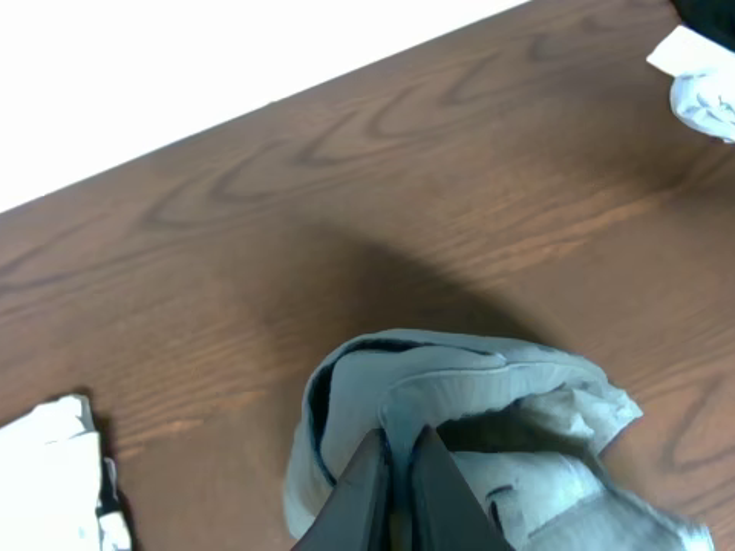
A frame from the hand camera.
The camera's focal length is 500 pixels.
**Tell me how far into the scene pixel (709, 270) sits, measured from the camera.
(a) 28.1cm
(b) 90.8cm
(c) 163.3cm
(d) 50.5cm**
(d) 50.5cm

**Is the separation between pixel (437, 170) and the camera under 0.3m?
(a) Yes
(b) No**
(b) No

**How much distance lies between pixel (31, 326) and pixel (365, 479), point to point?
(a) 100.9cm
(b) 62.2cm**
(b) 62.2cm

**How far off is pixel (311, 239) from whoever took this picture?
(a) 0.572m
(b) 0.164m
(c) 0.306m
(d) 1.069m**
(a) 0.572m

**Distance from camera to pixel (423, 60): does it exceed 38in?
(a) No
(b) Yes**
(a) No

